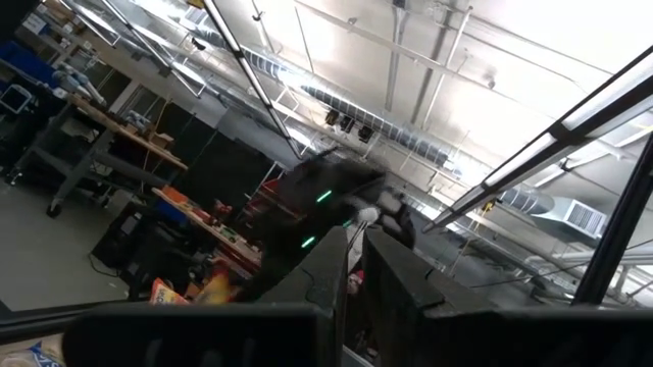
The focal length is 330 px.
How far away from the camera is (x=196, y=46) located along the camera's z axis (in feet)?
16.587

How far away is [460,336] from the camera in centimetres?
4.6

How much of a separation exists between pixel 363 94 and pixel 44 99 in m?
3.462

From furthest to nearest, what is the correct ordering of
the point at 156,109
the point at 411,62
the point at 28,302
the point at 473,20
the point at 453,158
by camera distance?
1. the point at 156,109
2. the point at 453,158
3. the point at 411,62
4. the point at 473,20
5. the point at 28,302

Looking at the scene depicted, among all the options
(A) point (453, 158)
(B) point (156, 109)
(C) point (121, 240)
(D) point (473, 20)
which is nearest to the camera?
(D) point (473, 20)

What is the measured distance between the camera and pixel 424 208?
501.8cm

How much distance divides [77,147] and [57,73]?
754 millimetres

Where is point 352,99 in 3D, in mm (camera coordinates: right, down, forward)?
(302, -1104, 4180)

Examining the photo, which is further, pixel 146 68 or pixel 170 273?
pixel 146 68

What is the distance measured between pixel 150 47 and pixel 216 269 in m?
4.306

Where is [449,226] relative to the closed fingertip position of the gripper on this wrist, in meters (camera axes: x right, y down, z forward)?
(1.810, 0.587, 4.861)

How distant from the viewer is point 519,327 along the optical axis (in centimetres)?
3.5

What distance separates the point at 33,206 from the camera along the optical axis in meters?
2.994

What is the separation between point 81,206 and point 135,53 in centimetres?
253.8

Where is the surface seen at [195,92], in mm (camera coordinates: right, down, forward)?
(-2106, -1494, 5202)

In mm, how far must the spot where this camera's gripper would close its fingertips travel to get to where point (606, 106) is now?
1904

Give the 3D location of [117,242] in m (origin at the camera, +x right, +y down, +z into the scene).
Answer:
(-1.849, 0.487, 2.874)

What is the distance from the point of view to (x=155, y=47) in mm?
5123

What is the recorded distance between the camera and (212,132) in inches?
192.07

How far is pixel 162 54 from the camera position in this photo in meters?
5.143

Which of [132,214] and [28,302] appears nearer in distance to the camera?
[28,302]

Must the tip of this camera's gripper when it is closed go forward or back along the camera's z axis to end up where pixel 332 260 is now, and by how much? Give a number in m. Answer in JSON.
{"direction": "back", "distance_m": 0.031}

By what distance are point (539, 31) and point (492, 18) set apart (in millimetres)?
323

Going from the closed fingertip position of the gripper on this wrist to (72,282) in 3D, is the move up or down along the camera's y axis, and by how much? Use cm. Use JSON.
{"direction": "down", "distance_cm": 64.7}

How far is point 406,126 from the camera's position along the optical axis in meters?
3.995

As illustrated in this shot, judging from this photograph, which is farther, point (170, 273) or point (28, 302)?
point (170, 273)

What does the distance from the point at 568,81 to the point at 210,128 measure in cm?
429.7
